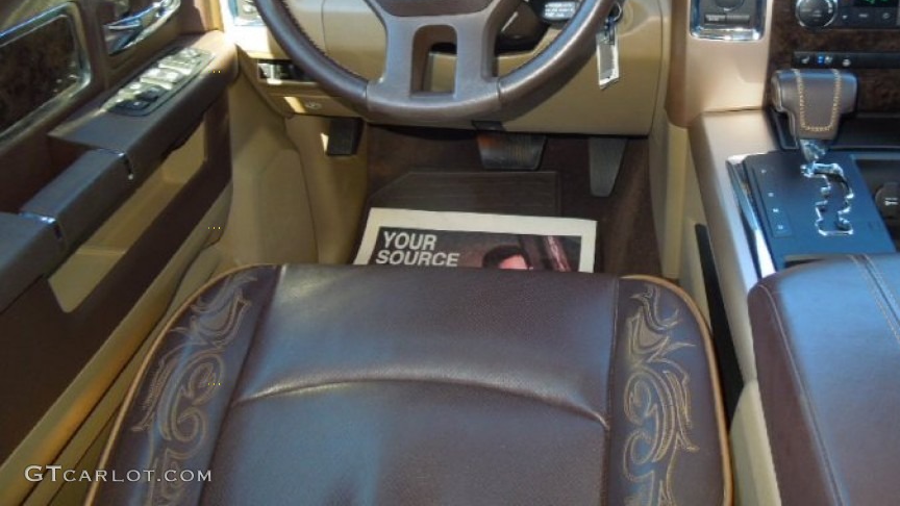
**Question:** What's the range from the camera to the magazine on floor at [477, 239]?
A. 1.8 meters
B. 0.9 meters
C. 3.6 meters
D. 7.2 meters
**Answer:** A

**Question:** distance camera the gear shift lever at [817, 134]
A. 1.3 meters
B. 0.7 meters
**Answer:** A

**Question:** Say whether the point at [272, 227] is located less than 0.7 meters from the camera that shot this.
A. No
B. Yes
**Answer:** A

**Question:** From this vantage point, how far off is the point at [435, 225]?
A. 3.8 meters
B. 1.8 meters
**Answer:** B

